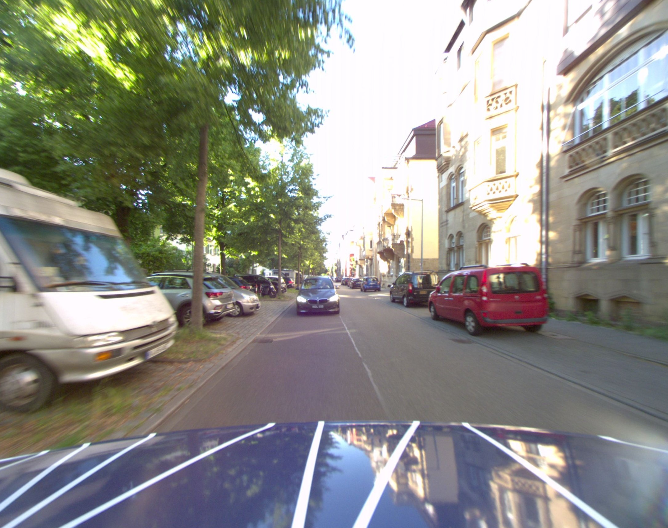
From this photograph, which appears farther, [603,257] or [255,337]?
[603,257]

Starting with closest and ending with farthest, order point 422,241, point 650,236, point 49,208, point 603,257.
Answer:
1. point 49,208
2. point 650,236
3. point 603,257
4. point 422,241

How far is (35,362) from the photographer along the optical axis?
2647 millimetres

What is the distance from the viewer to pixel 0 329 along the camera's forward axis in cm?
262

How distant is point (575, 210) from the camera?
9.03 metres

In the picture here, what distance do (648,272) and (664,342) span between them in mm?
1622

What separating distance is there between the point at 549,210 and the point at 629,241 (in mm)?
2520

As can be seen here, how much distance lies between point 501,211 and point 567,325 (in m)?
5.12

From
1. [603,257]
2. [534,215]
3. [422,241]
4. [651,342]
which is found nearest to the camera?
[651,342]

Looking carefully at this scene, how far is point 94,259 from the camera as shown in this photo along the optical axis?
12.2 ft

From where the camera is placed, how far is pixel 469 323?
25.0 ft

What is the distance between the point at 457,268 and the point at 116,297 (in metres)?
15.8

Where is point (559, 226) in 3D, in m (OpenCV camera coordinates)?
(7.29, -1.19, 9.57)

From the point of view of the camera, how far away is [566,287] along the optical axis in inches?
357

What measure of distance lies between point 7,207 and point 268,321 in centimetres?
792

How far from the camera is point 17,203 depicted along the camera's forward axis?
3358 mm

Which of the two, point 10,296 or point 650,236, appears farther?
point 650,236

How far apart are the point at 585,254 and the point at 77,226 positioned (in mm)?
12207

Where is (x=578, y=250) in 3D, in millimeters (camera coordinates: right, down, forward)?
(7390, -382, 8910)

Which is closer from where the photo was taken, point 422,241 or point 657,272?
point 657,272

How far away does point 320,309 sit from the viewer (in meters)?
10.8

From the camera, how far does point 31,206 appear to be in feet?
11.5

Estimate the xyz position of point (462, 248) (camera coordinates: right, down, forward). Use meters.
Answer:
(6.89, -0.82, 15.62)
